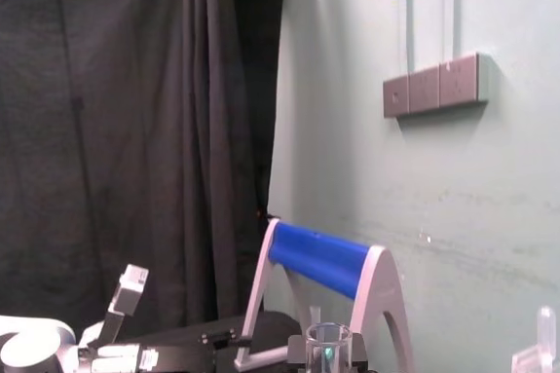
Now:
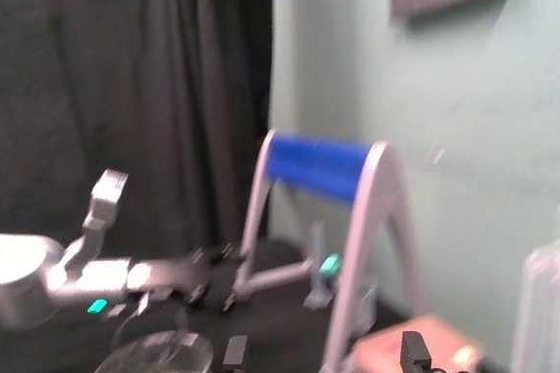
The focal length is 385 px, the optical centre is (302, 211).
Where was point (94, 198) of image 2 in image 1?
[121, 287]
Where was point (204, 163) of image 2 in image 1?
[204, 234]
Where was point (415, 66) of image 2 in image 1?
[406, 157]
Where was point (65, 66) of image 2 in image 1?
[81, 140]
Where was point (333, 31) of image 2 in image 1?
[331, 119]
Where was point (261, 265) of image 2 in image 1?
[260, 344]
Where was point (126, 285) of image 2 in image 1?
[136, 370]
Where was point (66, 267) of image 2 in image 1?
[80, 350]
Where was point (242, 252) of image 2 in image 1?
[243, 335]
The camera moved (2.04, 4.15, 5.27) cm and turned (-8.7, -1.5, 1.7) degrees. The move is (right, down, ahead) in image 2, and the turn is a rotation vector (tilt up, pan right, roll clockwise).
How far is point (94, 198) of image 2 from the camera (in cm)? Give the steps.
Match in image 1: (121, 287)
Lens distortion: small
With the camera's turn undone = (121, 287) rotated by (8.7, 1.5, -1.7) degrees = (138, 232)
Shift in x = 138 - 94 = 44 px
Pixels from centre = 138 - 302 = -164 px
Depth = (focal length * move right - pixels from centre * move ahead) / shift = (385 * 2.04 - (-164) * 5.27) / 44 = (785.4 - (-864.28)) / 44 = 1649.68 / 44 = 37.5 cm
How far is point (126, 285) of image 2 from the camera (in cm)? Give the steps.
Match in image 1: (136, 370)
Lens distortion: small
With the camera's turn undone = (136, 370) rotated by (8.7, 1.5, -1.7) degrees = (159, 308)
Shift in x = 159 - 126 = 33 px
Pixels from centre = 159 - 302 = -143 px
Depth = (focal length * move right - pixels from centre * move ahead) / shift = (385 * 2.04 - (-143) * 5.27) / 33 = (785.4 - (-753.61)) / 33 = 1539.01 / 33 = 46.6 cm
